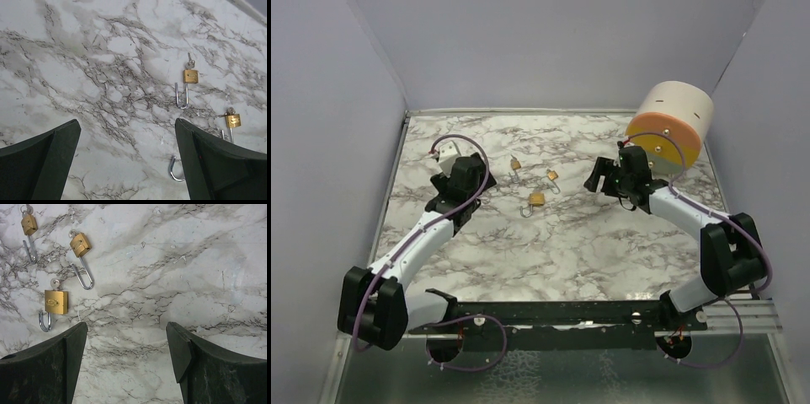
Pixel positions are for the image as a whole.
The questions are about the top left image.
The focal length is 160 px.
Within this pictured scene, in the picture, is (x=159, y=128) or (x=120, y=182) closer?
(x=120, y=182)

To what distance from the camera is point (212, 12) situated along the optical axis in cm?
38.6

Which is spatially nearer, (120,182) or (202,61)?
(120,182)

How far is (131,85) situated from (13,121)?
0.196 meters

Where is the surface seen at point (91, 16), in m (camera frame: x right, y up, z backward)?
(-0.080, 0.160, -0.303)

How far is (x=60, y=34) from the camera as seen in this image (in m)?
0.283

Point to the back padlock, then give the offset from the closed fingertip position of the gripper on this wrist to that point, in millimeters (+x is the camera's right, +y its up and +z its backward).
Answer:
(190,76), offset (119, 70, -179)

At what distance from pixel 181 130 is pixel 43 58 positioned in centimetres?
25.3

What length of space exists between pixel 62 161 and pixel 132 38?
27.0cm

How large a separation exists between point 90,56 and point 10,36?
0.128 metres

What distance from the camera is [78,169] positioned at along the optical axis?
0.853ft

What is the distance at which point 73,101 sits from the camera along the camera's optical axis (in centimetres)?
27.3

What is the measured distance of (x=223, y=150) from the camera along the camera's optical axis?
0.078 meters

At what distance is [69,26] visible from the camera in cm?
28.9

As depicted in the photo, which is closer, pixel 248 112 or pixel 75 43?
pixel 75 43

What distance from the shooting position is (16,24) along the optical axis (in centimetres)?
26.6

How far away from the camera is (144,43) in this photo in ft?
1.061

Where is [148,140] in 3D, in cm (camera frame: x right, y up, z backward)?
(2.5, -6.9, -29.8)
